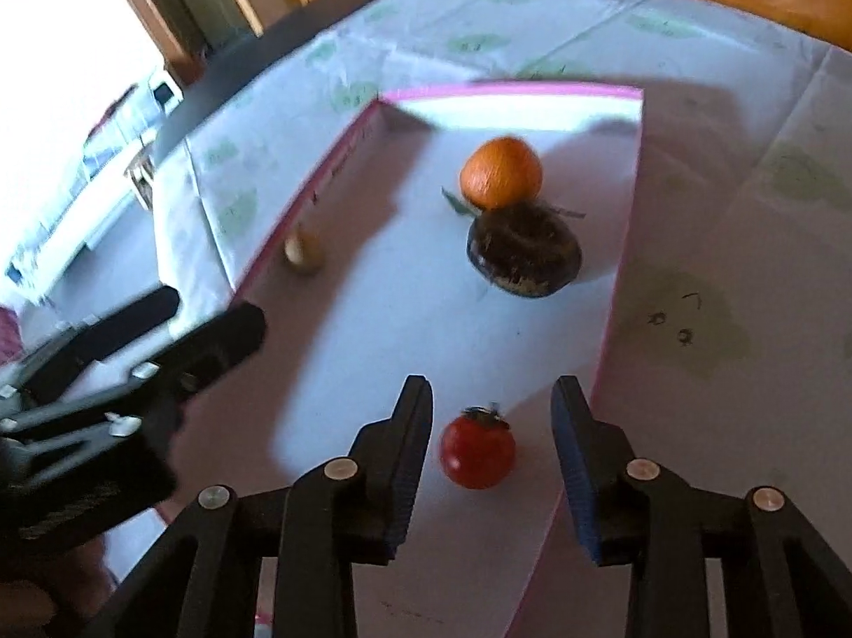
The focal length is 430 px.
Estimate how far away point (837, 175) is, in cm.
18.7
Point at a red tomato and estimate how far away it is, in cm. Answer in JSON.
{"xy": [478, 445], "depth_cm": 13.8}
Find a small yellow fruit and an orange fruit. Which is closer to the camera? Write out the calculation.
Small yellow fruit: pixel (303, 250), depth ≈ 21.9 cm
Orange fruit: pixel (501, 174), depth ≈ 19.4 cm
Depths: 19.4 < 21.9
Closer to the camera: orange fruit
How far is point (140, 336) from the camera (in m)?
0.147
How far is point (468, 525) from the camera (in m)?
0.142
